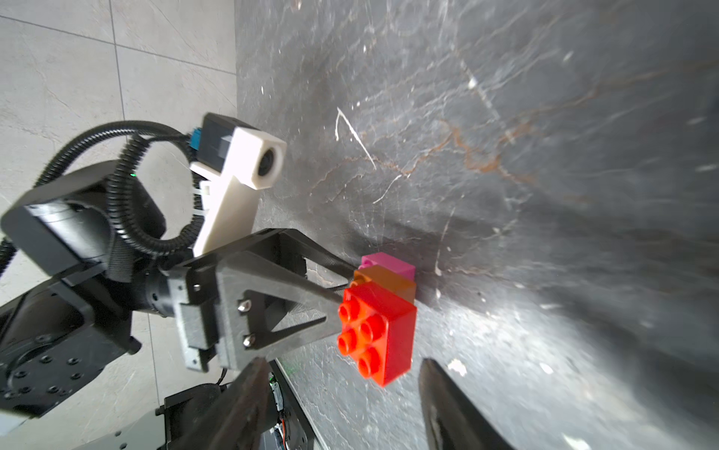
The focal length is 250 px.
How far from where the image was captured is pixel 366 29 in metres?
0.179

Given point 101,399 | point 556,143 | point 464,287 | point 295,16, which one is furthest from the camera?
point 101,399

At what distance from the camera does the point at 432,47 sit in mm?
139

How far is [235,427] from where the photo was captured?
0.065 meters

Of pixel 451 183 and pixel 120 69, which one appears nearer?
pixel 451 183

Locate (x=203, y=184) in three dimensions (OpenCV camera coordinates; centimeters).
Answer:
(-10.0, -2.7, 17.7)

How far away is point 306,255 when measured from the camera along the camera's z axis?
19.8 cm

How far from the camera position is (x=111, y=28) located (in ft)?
1.370

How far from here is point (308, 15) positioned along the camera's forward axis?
24.1 centimetres

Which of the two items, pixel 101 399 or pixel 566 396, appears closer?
pixel 566 396

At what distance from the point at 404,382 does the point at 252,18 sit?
18.30 inches

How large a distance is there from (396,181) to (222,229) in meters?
0.121

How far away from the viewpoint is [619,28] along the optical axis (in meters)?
0.084

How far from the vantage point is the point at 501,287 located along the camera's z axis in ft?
0.395

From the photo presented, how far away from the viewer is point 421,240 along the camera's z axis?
15.6 cm

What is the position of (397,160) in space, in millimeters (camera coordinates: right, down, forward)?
(33, -40, 166)

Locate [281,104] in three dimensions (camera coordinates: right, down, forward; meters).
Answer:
(-0.079, -0.138, 0.308)

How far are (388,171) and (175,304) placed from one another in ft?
0.498

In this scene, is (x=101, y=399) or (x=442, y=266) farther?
(x=101, y=399)

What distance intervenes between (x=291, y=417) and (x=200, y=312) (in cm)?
27.8

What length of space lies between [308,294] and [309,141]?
165mm

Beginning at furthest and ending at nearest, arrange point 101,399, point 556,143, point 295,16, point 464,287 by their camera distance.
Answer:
point 101,399
point 295,16
point 464,287
point 556,143

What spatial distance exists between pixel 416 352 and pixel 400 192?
100mm
